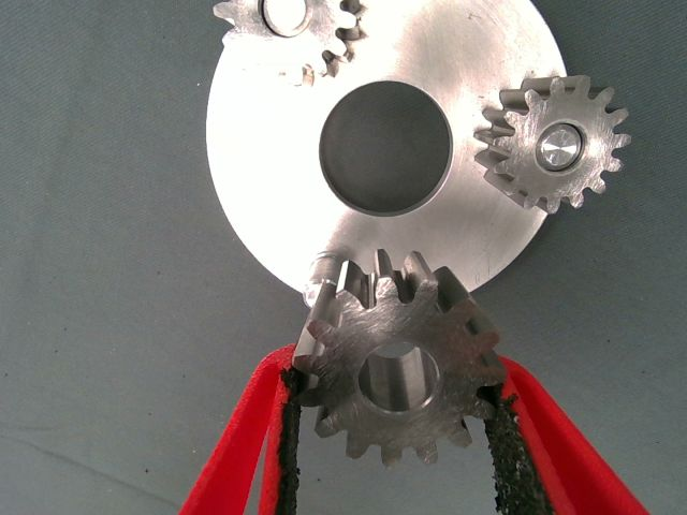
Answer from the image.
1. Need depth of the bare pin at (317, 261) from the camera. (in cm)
17.1
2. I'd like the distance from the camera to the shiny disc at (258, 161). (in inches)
6.2
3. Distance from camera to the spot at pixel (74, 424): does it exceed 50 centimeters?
no
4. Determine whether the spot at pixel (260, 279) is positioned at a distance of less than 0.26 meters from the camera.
yes
